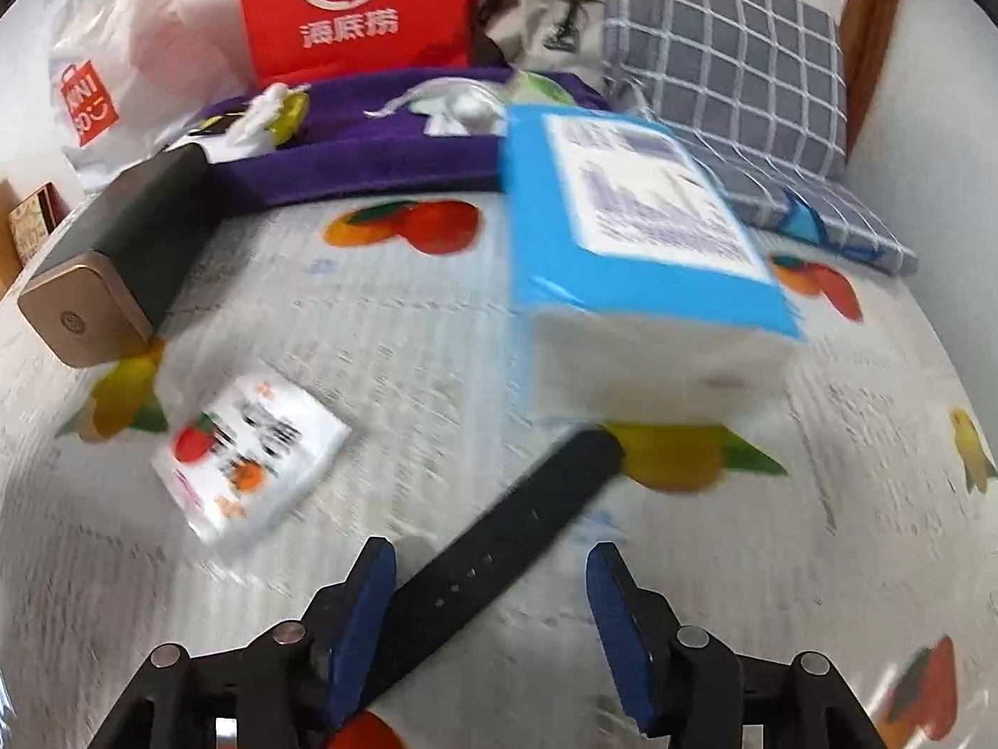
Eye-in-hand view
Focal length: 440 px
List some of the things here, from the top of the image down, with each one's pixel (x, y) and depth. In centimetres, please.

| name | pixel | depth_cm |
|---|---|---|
| purple fabric tray | [338, 151] | 19.4 |
| blue and white box | [639, 294] | 10.2 |
| small white packet | [264, 441] | 13.5 |
| black strap | [443, 597] | 11.6 |

